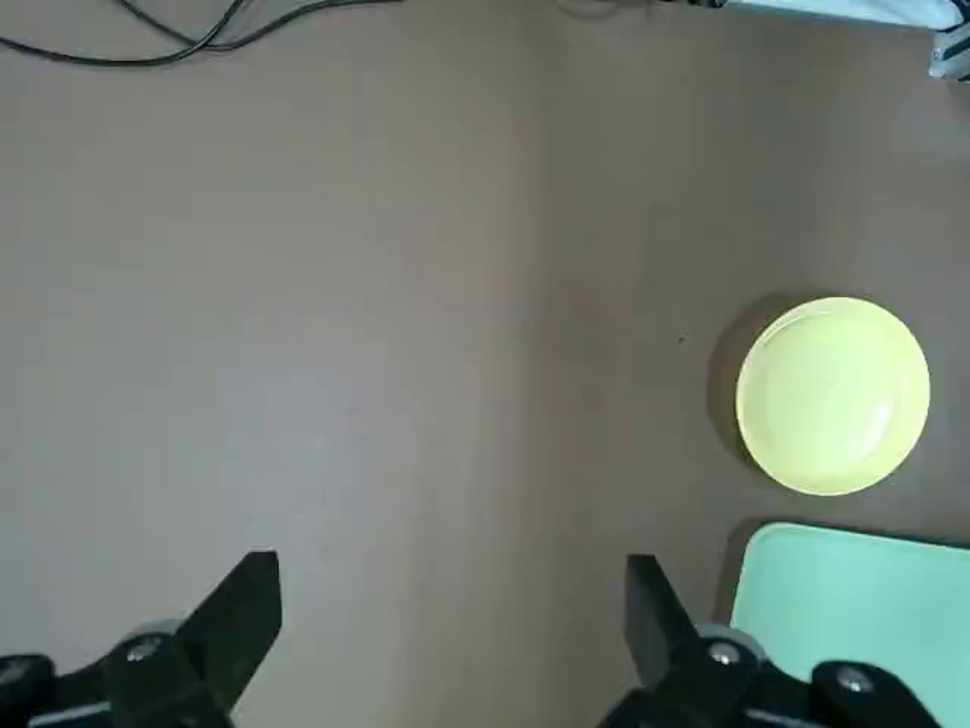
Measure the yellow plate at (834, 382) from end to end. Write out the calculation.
Actual size ~ 18.5 cm
Opposite edges: (833, 298), (833, 495)
Apparent size = 495 - 298 = 197 px
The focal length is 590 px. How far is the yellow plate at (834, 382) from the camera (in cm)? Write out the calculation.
Distance from the camera = focal length * actual size / apparent size = 590 * 18.5 / 197 = 55.4 cm
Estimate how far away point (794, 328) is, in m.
0.545
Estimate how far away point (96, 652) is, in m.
0.548
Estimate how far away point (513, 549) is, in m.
0.557
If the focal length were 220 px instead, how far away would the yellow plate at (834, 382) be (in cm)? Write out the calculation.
Distance from the camera = focal length * actual size / apparent size = 220 * 18.5 / 197 = 20.7 cm
